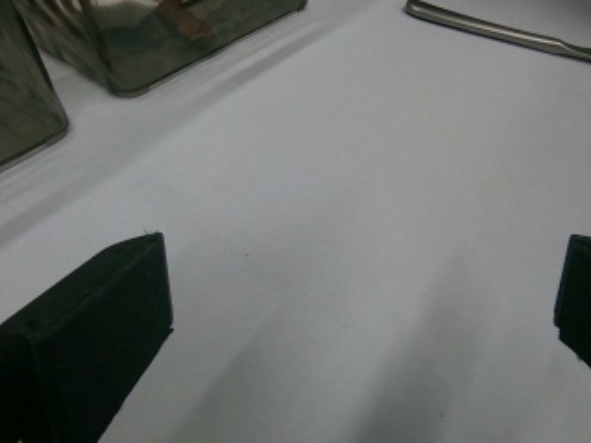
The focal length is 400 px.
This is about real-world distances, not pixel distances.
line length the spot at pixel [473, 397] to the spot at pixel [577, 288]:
63 millimeters
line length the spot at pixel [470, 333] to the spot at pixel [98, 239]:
134 millimeters
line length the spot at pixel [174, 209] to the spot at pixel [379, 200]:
82 millimeters
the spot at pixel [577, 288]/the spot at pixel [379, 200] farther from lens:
the spot at pixel [379, 200]
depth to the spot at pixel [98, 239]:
148 millimeters
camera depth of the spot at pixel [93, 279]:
70 millimeters
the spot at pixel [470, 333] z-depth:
133 millimeters
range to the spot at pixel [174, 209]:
158 millimeters
